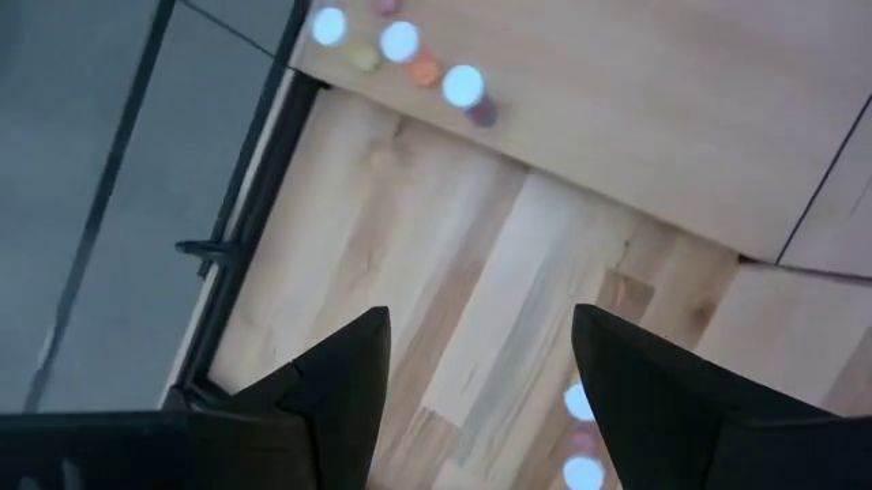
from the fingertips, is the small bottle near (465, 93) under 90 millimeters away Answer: No.
